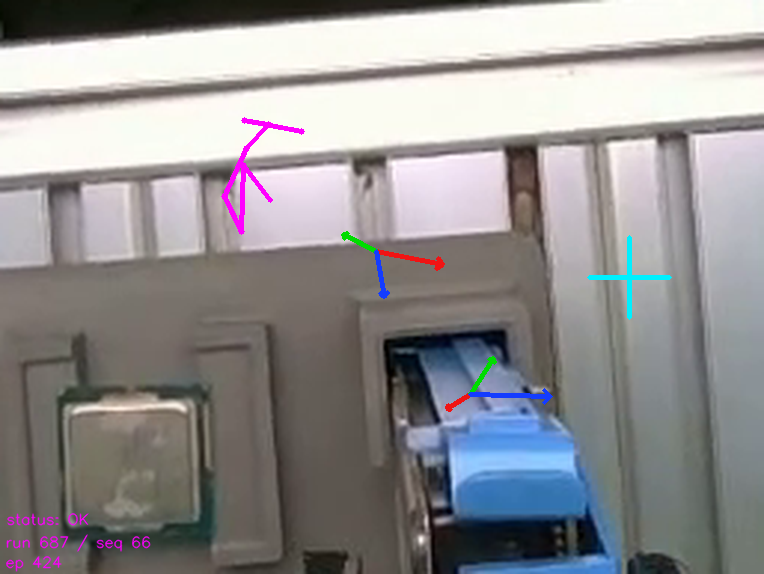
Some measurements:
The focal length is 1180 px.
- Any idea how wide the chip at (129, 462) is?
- Approximately 3.6 centimeters
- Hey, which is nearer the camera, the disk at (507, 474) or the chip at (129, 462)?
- The disk
